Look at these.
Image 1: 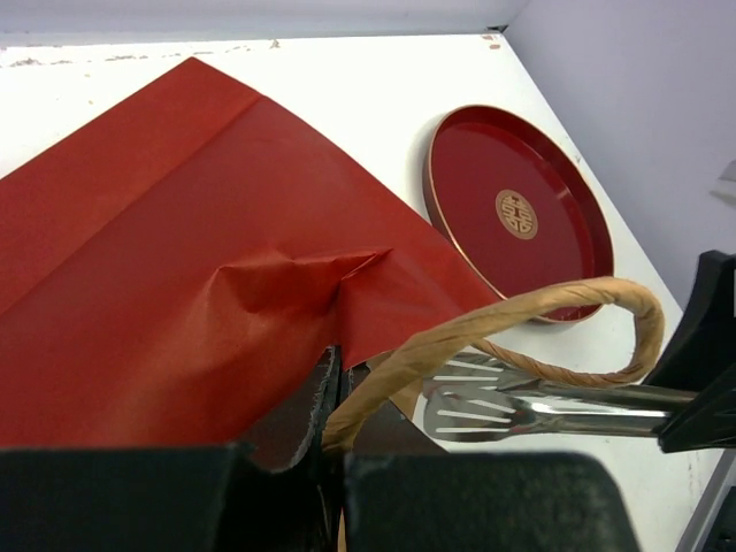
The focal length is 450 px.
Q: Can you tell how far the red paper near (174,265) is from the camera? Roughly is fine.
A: 255 millimeters
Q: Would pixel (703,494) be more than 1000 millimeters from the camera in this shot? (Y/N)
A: N
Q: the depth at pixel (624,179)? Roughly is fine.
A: 731 millimeters
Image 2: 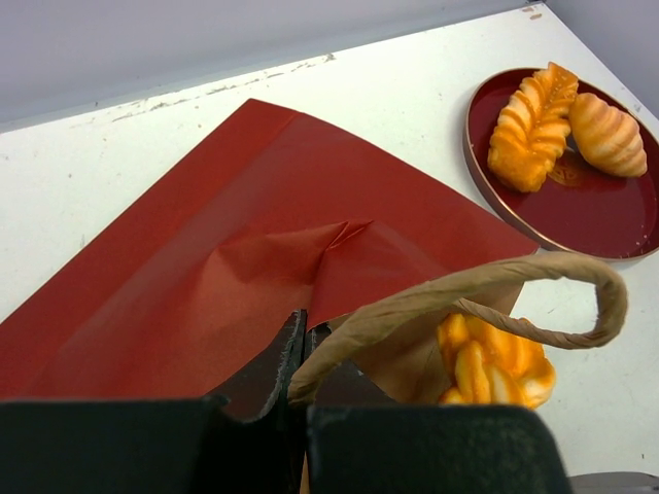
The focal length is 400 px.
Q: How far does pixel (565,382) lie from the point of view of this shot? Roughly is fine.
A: 404 millimeters
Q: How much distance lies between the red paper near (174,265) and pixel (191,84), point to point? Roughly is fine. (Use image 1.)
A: 167 millimeters
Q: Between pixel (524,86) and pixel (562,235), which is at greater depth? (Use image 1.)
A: Pixel (524,86)
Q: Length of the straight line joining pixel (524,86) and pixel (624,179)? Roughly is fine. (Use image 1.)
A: 223 millimeters
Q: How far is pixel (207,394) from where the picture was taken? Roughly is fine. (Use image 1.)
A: 222 millimeters
